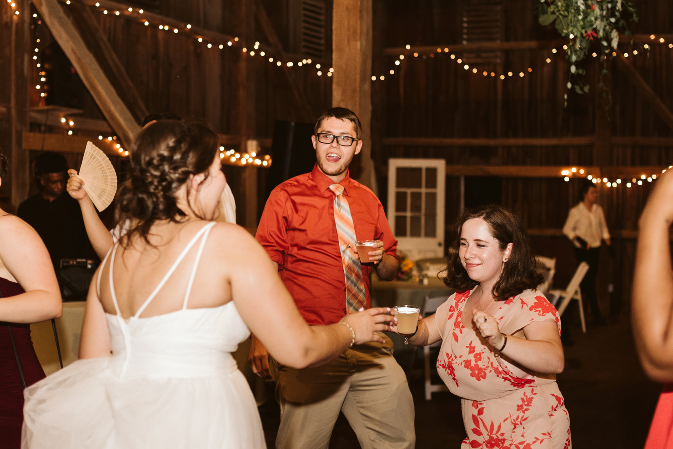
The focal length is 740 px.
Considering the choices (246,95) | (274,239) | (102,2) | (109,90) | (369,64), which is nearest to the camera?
(274,239)

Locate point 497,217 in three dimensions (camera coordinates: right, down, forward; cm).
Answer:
(52, -2, 240)

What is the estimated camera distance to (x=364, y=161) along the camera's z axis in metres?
4.81

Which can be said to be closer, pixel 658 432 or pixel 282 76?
pixel 658 432

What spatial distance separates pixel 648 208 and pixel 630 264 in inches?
375

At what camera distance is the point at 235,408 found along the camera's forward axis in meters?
1.66

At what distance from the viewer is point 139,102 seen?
7497 mm

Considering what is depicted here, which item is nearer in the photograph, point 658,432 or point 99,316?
point 658,432

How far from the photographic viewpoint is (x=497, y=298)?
7.80ft

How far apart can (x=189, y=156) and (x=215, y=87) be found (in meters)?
8.13

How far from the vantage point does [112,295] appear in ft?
5.45

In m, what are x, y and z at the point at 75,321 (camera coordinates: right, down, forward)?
(-1.49, 0.56, 4.23)

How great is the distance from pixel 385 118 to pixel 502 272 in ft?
31.5

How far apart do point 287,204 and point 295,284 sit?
327mm

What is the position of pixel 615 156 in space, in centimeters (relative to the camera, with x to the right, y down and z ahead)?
(394, -96, 1037)

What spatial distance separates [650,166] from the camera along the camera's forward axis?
1007cm

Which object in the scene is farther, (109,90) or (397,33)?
(397,33)

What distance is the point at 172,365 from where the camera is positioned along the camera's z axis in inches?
64.0

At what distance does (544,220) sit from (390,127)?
9.28 ft

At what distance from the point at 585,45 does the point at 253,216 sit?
20.2 ft

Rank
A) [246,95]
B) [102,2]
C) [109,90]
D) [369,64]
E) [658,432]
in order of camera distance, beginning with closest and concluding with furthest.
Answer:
[658,432], [369,64], [109,90], [102,2], [246,95]

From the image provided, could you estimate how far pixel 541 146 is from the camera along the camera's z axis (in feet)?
36.0

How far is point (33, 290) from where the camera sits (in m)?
2.13
